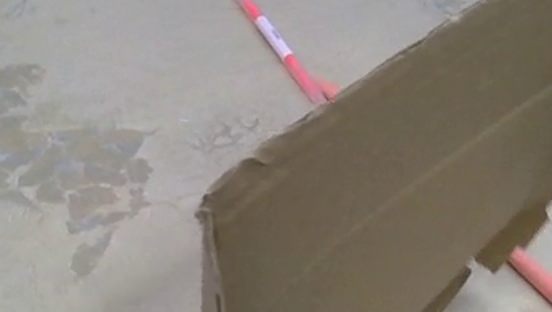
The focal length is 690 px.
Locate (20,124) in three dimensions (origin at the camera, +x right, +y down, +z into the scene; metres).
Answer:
(-0.151, -0.018, 0.411)

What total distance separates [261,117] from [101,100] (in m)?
0.10

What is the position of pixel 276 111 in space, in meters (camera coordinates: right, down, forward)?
(0.000, -0.029, 0.474)

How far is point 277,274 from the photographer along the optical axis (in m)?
0.13

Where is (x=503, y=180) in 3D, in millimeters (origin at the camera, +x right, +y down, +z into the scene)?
(66, 7, 201)

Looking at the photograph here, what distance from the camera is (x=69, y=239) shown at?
35.6cm

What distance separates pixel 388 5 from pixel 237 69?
7.39 inches

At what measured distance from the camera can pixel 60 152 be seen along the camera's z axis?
0.40 metres

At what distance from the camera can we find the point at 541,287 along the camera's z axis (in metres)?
0.40

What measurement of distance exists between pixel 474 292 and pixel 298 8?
0.953 feet

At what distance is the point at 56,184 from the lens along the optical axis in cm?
38.2

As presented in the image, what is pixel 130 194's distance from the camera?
0.39 m

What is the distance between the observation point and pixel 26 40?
18.50 inches

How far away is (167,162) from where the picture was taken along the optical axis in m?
0.41

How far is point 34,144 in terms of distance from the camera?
0.40 meters
